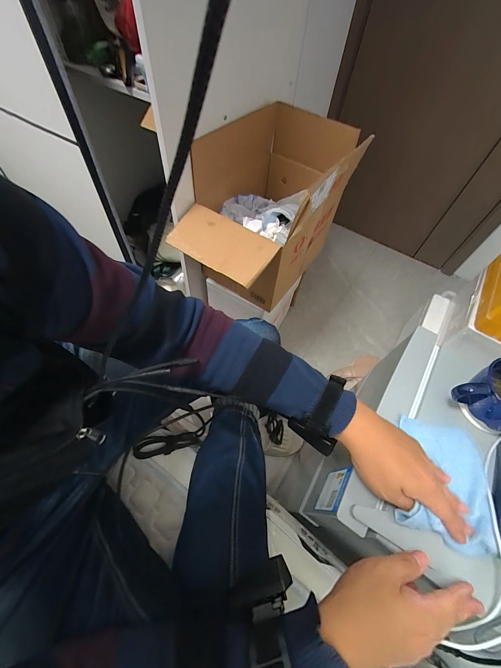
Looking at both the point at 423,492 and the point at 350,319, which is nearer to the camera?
the point at 423,492

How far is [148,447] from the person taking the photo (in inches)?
20.91

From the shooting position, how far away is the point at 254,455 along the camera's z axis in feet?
1.70

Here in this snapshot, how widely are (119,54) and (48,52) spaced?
0.658 feet

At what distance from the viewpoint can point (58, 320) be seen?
24.5 cm

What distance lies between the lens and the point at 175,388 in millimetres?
340

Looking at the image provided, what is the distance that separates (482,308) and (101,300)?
39.26 inches

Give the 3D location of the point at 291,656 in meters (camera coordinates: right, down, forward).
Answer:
(0.036, 0.278, 0.232)

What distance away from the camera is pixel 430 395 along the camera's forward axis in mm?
907

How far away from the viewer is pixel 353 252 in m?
1.61

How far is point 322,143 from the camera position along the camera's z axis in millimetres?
767

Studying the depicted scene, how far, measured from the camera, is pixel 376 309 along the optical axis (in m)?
1.56

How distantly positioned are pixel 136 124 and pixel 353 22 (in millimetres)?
1250

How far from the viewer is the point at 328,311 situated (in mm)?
1402

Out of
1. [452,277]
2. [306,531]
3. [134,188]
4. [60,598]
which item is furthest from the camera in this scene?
[452,277]

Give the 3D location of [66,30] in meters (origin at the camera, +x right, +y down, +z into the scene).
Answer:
(-0.460, -0.759, 0.673)

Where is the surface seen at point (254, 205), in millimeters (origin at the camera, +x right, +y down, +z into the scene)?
(11, -368, 770)

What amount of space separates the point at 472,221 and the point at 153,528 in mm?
1833

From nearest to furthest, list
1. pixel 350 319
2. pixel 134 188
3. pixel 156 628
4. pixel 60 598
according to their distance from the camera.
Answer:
pixel 156 628 < pixel 60 598 < pixel 134 188 < pixel 350 319

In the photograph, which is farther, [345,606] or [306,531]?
[306,531]

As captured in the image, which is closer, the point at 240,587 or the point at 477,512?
the point at 240,587

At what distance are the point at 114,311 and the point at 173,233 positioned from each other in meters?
0.42

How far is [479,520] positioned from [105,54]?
3.895 ft
